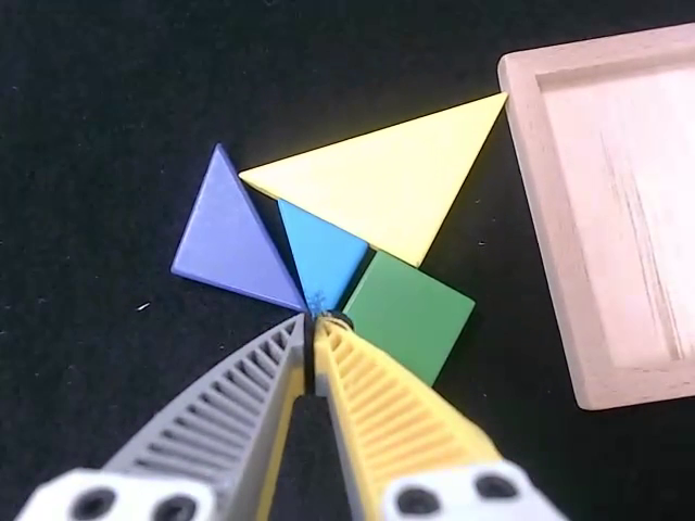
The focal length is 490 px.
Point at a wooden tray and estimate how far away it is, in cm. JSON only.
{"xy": [542, 217], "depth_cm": 16.2}
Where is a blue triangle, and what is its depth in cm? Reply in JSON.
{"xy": [234, 240], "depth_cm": 16.2}
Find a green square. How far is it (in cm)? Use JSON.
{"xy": [412, 314], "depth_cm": 15.5}
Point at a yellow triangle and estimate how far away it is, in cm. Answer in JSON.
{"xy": [387, 186], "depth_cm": 16.4}
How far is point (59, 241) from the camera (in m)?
0.18
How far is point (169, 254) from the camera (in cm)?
17.5
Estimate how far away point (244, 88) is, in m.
0.19
